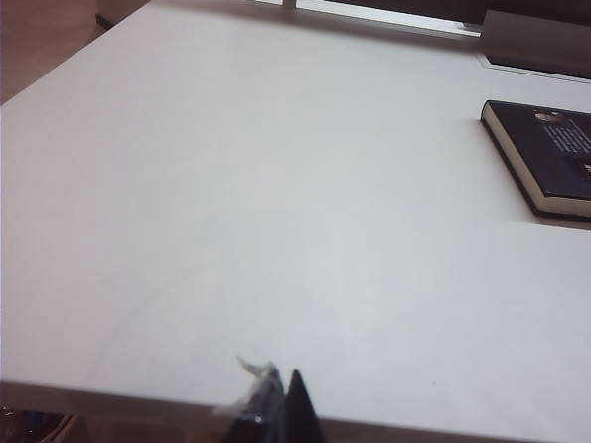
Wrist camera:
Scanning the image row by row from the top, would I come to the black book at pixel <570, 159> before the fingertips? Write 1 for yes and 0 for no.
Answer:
1
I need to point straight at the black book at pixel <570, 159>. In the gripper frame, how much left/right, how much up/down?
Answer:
right: 22.6 centimeters, then down: 8.2 centimeters
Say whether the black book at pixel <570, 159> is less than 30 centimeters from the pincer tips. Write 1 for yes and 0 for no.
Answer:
0
